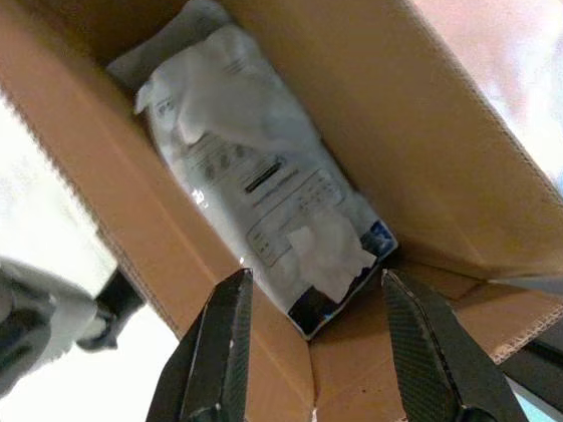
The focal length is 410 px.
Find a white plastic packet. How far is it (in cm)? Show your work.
Location: (241, 147)
Opposite edges: (176, 55), (350, 297)
Size in the image = √((350 − 176)² + (297 − 55)²) = 298 px
True size ≈ 29.1 cm
Depth = focal length × true size / size in the image = 410 × 29.1 / 298 = 40.0 cm
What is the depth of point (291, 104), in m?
0.43
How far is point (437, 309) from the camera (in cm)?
8.5
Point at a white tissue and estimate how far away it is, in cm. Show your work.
Location: (326, 246)
Opposite edges: (307, 224), (351, 283)
Size in the image = √((351 − 307)² + (283 − 224)²) = 74 px
True size ≈ 7.4 cm
Depth = focal length × true size / size in the image = 410 × 7.4 / 74 = 41.0 cm
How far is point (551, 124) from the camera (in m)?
0.62
